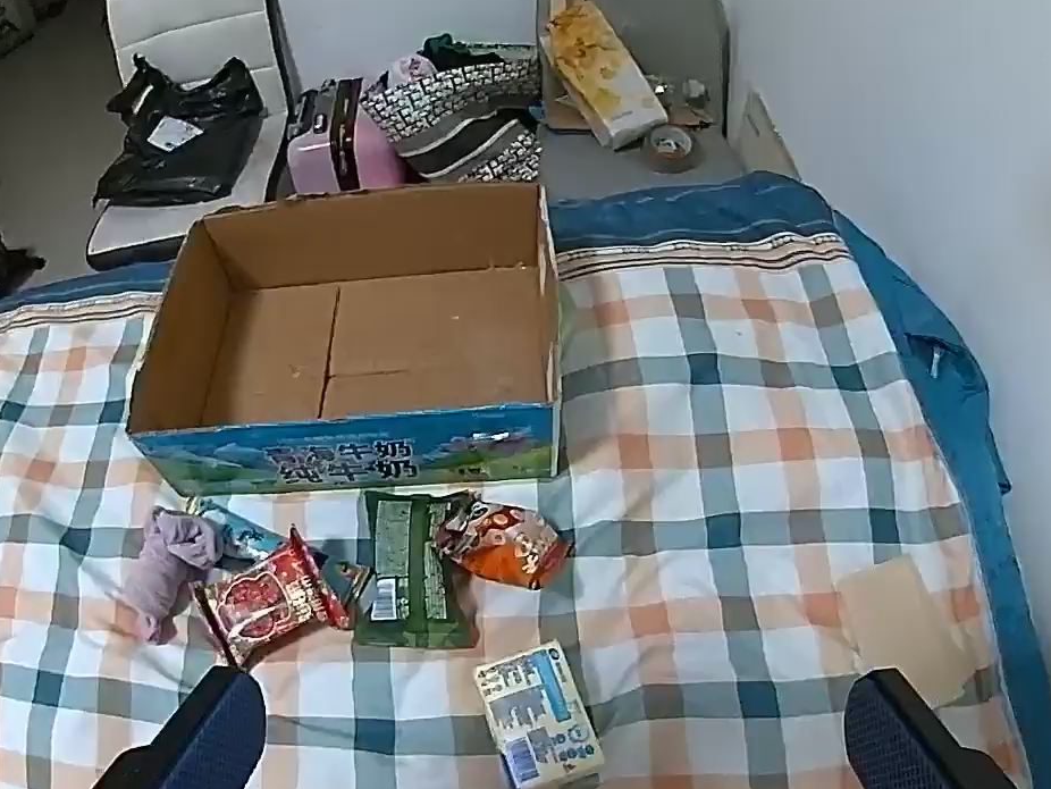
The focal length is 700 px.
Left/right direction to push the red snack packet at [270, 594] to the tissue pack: right.
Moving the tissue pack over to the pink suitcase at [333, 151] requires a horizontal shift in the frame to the left.
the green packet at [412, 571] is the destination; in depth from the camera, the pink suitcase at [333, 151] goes closer
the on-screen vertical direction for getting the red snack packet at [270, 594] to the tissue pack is down
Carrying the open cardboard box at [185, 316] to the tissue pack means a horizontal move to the right in the frame.
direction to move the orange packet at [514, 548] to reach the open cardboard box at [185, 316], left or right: left
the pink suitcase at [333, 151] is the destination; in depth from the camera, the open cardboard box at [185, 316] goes farther
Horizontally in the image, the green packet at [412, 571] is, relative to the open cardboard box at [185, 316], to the right.
